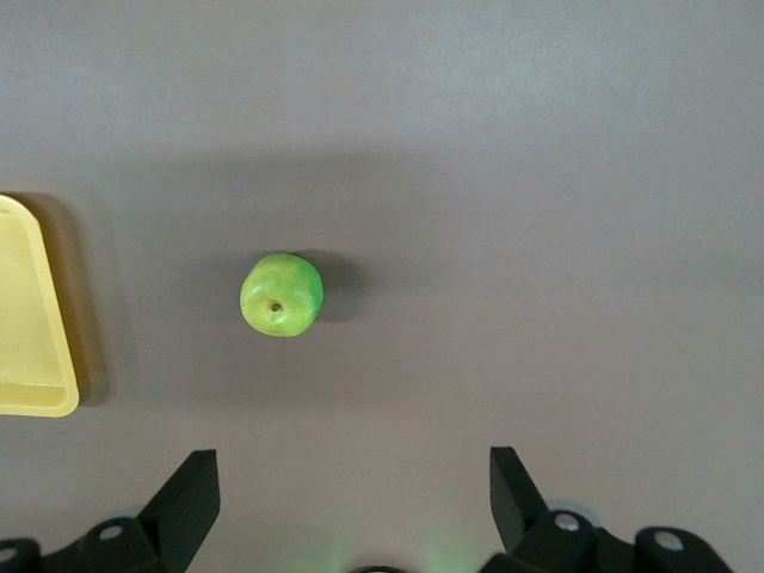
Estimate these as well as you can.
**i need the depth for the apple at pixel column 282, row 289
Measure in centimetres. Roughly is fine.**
It's about 43cm away.

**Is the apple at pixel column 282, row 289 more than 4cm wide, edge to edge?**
Yes

